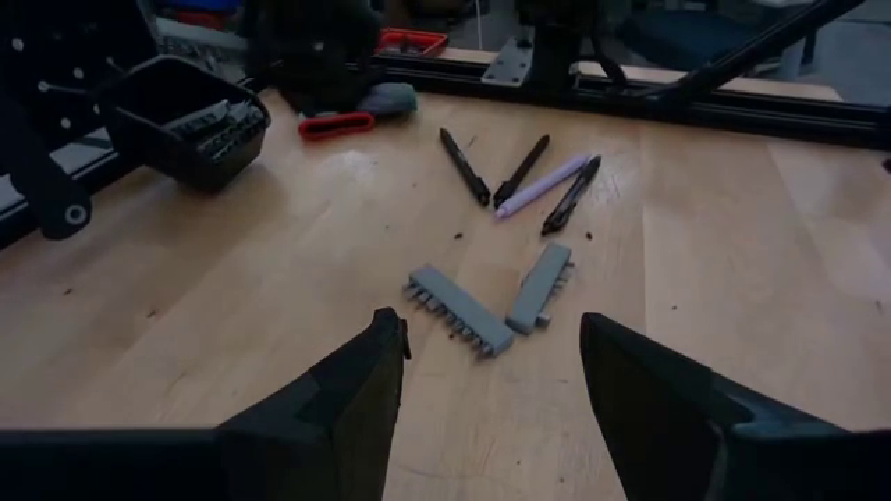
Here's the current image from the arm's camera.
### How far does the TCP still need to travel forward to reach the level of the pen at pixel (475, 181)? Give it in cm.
Approximately 30.1 centimetres.

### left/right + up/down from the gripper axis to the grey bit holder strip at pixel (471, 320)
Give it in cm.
Right by 0.3 centimetres, down by 7.9 centimetres.

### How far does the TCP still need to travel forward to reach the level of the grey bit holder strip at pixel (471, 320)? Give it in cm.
Approximately 15.3 centimetres.

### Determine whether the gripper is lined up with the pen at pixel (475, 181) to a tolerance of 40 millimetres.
yes

